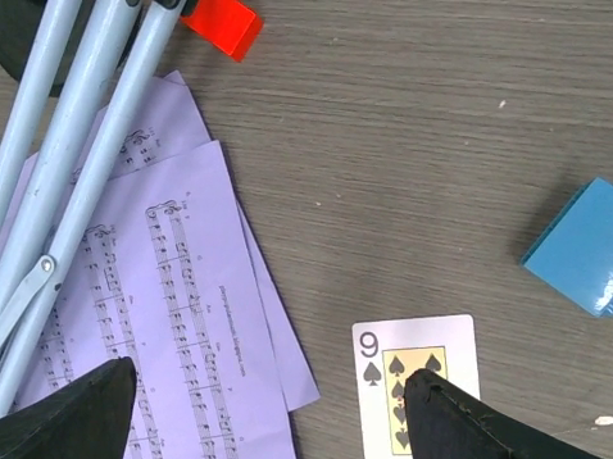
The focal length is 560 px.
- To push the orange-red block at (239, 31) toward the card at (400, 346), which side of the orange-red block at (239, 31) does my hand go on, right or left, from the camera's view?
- Left
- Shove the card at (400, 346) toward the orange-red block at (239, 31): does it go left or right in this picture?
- Left
